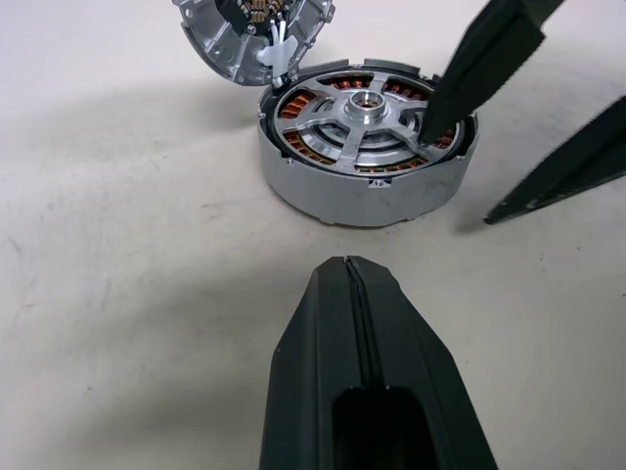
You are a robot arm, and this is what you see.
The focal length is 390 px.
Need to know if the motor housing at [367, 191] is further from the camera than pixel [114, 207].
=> no
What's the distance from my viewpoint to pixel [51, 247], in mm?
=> around 152mm
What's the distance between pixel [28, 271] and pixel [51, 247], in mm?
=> around 12mm
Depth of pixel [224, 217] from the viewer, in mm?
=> around 162mm
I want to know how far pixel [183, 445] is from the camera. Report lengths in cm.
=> around 10.5cm
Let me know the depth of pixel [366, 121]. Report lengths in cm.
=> around 16.7cm
